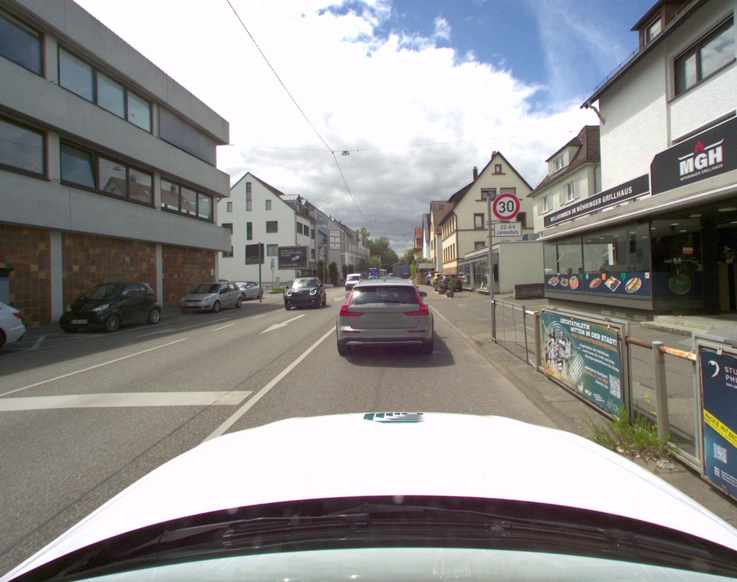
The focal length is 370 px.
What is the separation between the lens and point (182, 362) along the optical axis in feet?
22.9

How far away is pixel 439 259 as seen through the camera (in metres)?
52.4

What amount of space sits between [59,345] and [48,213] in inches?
243

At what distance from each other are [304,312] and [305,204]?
140ft

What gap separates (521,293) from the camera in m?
18.6

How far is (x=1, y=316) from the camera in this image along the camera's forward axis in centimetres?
875

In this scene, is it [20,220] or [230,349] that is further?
[20,220]

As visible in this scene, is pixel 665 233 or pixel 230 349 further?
pixel 665 233

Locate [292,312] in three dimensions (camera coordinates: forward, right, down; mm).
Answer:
(16628, -3332, 929)

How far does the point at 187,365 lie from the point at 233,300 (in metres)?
13.6

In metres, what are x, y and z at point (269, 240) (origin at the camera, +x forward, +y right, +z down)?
(51.73, -13.66, -7.05)

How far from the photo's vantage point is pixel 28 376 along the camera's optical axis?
6.70 m

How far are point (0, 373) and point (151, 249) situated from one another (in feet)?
43.3

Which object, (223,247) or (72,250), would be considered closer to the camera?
(72,250)

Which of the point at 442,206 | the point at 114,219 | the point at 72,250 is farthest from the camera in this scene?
the point at 442,206

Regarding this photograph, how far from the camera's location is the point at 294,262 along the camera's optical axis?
44649mm

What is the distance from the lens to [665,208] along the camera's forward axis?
24.7 feet

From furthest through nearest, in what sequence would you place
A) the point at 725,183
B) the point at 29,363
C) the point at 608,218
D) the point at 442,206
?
the point at 442,206, the point at 608,218, the point at 29,363, the point at 725,183

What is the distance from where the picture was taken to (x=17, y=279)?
1295 centimetres

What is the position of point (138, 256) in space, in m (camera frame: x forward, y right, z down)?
(18.11, -10.95, -1.68)

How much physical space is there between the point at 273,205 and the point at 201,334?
1720 inches

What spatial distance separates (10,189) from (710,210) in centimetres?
1938

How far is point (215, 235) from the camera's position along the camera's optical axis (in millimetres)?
23415
